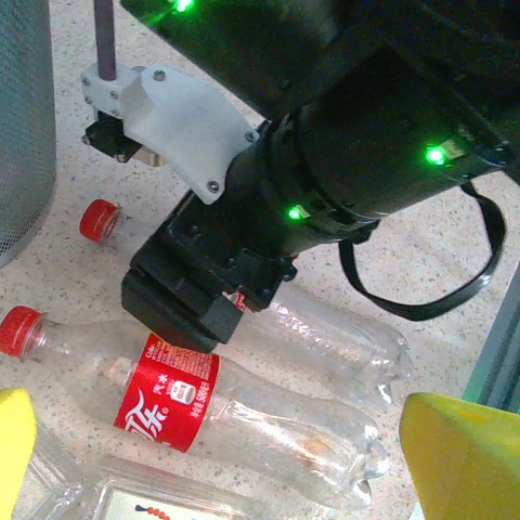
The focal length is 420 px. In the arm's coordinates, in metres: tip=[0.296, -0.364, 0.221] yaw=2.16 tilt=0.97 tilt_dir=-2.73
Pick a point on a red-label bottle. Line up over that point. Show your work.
Red-label bottle: at (187, 401)
Spot straight below the gripper: (137, 454)
Offset right in the image ≈ 0.020 m
Offset up in the image ≈ 0.025 m
Image right, in the arm's axes = (cos(yaw), sin(yaw)) = (cos(2.16), sin(2.16)) = (-0.556, 0.831)
Image up, in the arm's axes = (-sin(yaw), cos(yaw)) = (-0.831, -0.556)
Move = offset right × image right + offset up × image up = 0.020 × (-0.556, 0.831) + 0.025 × (-0.831, -0.556) = (-0.032, 0.003) m
New position = tip + move = (0.296, -0.364) + (-0.032, 0.003) = (0.264, -0.361) m
Length of the move = √((-0.032)² + 0.003²) = 0.032 m
Lined up before the move (within 0.02 m)? 0.032 ≥ 0.02, so no
